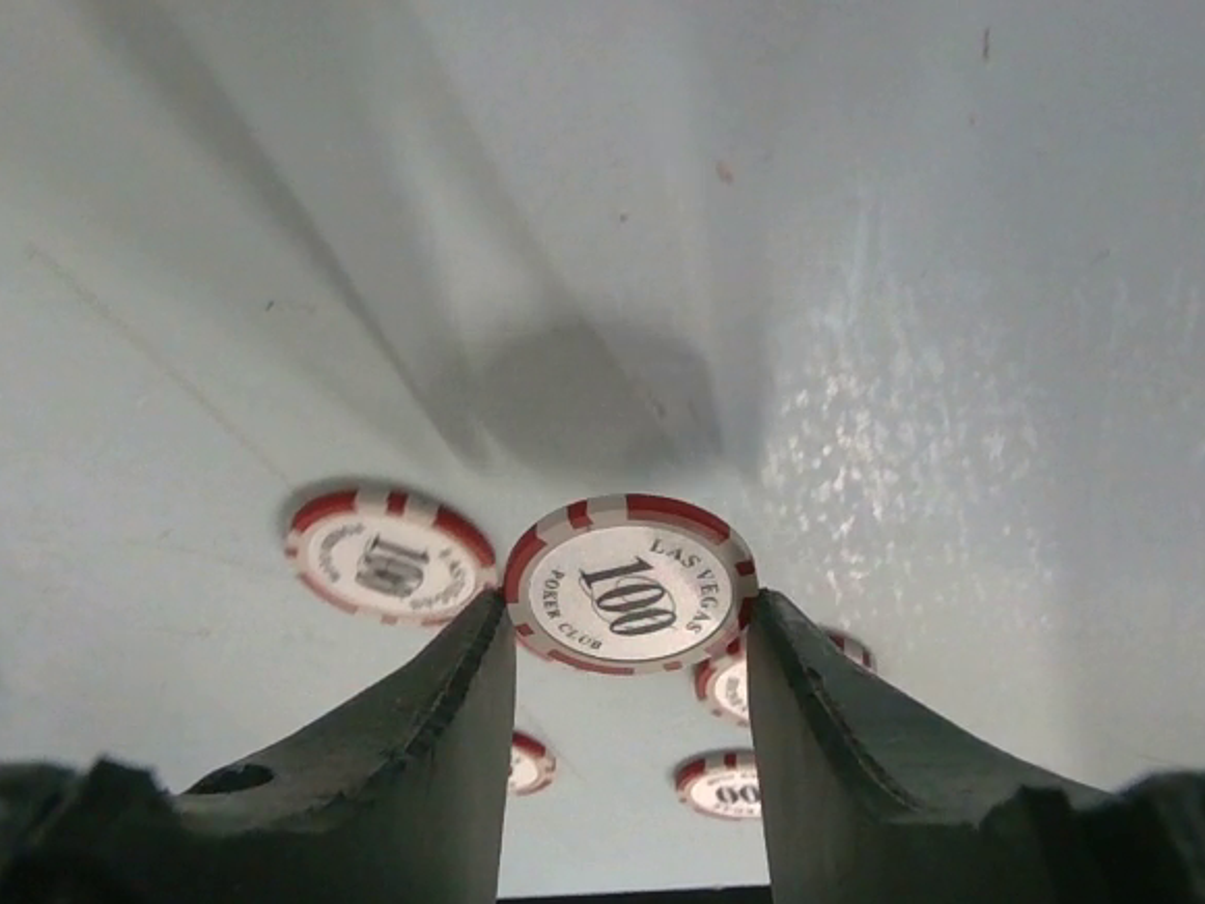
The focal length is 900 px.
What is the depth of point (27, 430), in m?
0.149
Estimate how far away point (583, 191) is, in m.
0.109
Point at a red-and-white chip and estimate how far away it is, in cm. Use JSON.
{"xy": [631, 571], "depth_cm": 13.2}
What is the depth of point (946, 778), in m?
0.072
